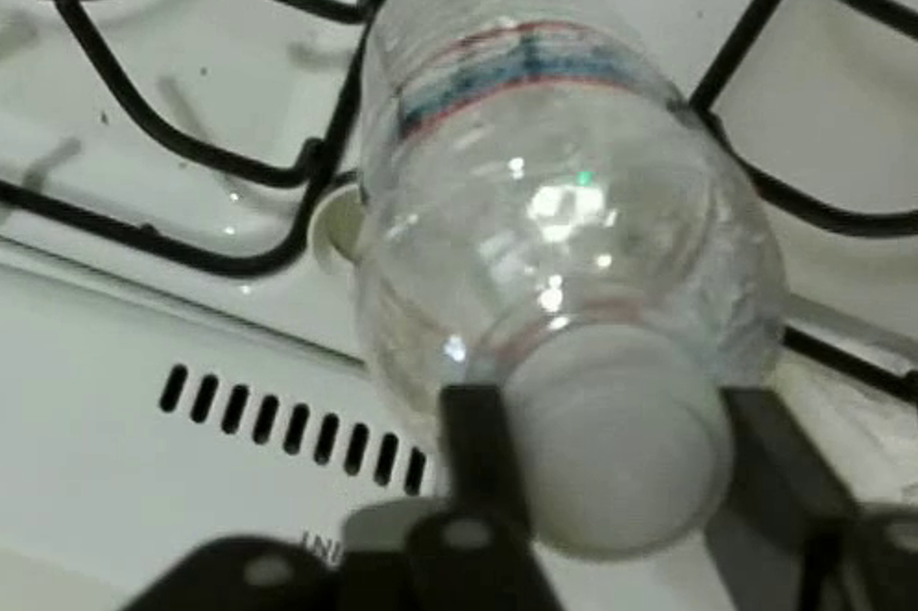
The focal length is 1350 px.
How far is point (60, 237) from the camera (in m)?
0.466
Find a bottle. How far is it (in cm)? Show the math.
Position in the image: (564, 248)
Edge pixels: (378, 386), (704, 132)
Size in pixels = sqrt((704 - 378)^2 + (386 - 132)^2) = 413 px
Physical size: about 5.8 cm
Distance = focal length * physical size / size in pixels = 1350 * 5.8 / 413 = 19.0 cm
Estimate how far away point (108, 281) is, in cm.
47.4
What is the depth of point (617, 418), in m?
0.158
